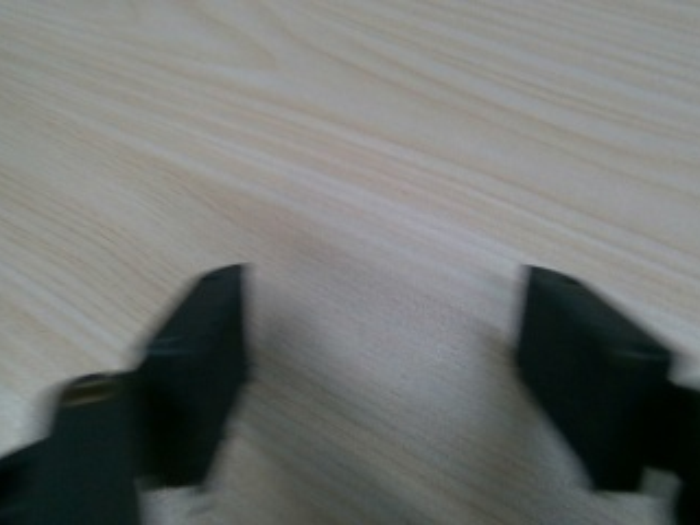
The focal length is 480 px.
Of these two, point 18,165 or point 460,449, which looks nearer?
point 460,449

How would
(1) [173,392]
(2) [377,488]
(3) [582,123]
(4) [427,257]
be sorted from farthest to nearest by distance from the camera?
(3) [582,123]
(4) [427,257]
(2) [377,488]
(1) [173,392]

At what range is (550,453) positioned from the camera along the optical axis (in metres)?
0.102

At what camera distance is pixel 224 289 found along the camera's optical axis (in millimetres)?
78

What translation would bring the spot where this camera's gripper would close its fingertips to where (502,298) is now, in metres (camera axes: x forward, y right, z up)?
(0.006, 0.032, -0.003)

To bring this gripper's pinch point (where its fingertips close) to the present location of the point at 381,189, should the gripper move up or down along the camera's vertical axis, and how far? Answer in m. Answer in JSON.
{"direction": "up", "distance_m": 0.027}

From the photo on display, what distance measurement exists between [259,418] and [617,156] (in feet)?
0.408

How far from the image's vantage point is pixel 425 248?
0.125 m

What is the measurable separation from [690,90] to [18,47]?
8.90 inches

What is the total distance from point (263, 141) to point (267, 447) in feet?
0.284

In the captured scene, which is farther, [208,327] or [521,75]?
[521,75]

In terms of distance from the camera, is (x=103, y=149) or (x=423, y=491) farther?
(x=103, y=149)

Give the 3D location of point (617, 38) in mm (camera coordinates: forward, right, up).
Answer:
(167, 93, 78)

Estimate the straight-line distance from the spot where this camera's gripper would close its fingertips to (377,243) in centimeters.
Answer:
1.7

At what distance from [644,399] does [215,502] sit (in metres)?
0.079

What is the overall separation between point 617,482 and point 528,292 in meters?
0.033

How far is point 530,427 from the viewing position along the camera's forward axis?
0.105 metres

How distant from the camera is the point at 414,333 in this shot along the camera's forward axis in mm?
114

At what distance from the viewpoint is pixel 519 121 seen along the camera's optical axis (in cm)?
14.8

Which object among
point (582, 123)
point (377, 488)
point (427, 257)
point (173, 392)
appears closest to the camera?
point (173, 392)

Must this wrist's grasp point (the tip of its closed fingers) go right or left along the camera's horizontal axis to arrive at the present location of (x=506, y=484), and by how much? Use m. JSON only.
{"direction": "right", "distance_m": 0.027}

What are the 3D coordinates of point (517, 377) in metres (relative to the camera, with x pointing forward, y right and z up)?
(0.109, 0.038, -0.026)

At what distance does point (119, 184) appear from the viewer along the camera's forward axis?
5.24 inches

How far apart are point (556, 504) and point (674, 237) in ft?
0.255

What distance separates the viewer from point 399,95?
15.2 cm

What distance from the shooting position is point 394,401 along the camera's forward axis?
0.107m

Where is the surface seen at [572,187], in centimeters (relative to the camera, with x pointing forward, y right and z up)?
(13.6, 6.3, 2.1)
